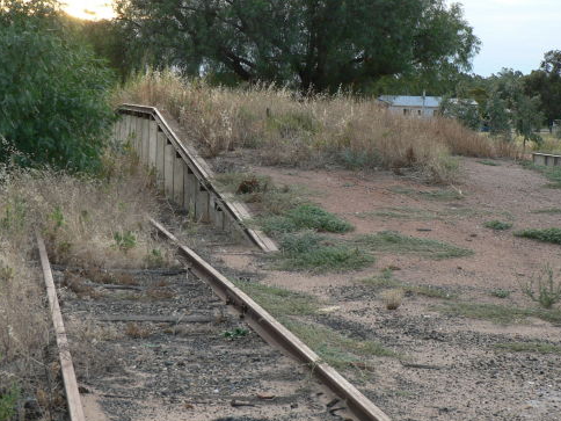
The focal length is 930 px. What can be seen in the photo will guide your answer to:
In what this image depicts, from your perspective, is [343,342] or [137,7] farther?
[137,7]

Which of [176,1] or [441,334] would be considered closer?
[441,334]

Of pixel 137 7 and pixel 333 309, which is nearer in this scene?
pixel 333 309

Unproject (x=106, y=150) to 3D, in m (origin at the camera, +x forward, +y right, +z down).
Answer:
(17.97, -3.42, -1.18)

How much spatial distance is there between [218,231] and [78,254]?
13.2 feet

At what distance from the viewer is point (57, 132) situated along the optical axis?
15.4m

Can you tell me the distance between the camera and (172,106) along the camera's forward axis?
66.3 ft

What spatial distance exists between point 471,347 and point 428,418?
202cm

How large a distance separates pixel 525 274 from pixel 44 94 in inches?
335

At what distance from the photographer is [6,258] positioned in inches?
330

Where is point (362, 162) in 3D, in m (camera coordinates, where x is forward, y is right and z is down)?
(17.65, 1.55, -0.90)

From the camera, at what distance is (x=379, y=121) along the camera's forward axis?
19624mm

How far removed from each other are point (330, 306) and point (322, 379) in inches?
115

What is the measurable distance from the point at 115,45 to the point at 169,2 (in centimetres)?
376

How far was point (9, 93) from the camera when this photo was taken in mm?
14159

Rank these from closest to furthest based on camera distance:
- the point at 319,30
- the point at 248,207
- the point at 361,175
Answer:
the point at 248,207, the point at 361,175, the point at 319,30

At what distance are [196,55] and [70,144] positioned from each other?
2074cm

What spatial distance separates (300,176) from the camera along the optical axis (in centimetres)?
1656

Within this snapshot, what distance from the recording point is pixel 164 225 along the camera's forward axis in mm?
14336

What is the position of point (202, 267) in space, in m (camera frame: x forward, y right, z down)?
(10.06, -0.85, 0.62)

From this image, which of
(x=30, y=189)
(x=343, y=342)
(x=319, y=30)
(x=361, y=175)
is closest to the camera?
(x=343, y=342)

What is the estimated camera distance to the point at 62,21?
1580 cm

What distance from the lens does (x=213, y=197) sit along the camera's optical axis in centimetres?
1501
